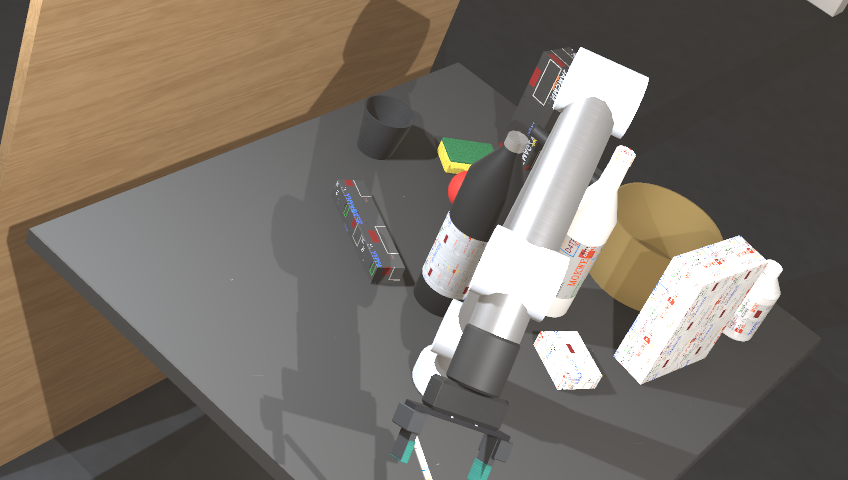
1. Please determine how far apart the box near [367, 232] and the sponge near [461, 154] are.
~32cm
2. Determine whether the box near [367, 232] is narrower than 3.7cm.
no
3. Quick check: width of the cup?
~8cm
4. What is the longest dimension of the cup?
~11cm
5. Distance of the sponge near [461, 154] from the lens?
~238cm
